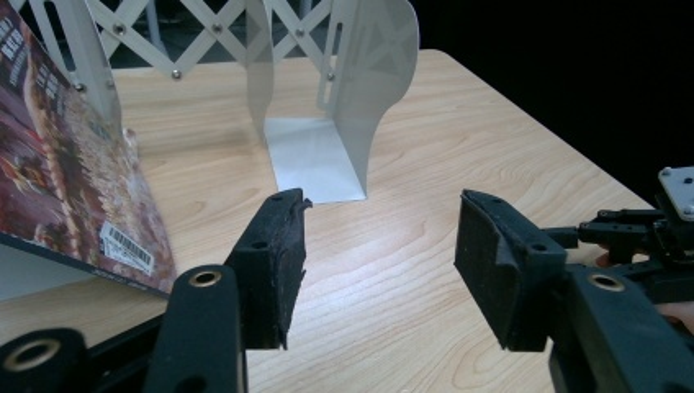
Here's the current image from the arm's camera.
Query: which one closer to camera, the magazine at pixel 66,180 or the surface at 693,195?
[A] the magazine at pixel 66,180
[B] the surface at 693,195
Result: [A]
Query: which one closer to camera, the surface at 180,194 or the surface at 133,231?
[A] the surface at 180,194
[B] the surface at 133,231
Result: [B]
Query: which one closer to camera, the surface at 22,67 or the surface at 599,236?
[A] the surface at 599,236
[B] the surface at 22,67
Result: [B]
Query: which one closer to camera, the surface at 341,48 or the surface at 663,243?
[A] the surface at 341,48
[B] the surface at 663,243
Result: [B]
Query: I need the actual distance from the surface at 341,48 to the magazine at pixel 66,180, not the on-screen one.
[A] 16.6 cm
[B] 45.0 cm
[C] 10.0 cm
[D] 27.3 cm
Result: [D]
